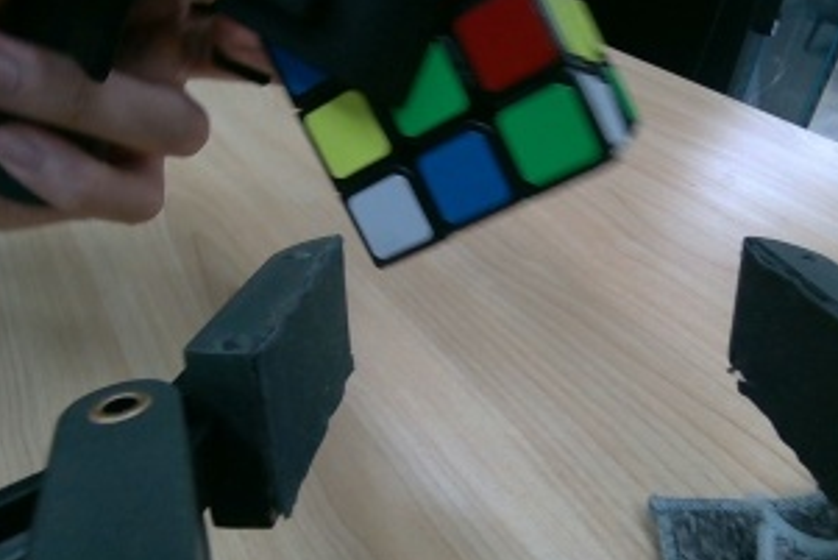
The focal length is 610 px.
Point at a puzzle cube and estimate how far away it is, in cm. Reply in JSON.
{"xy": [516, 115], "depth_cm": 11.0}
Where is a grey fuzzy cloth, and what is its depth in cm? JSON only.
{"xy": [725, 536], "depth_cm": 18.1}
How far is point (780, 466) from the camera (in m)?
0.216
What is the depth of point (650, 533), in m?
0.190
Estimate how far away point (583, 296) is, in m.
0.285
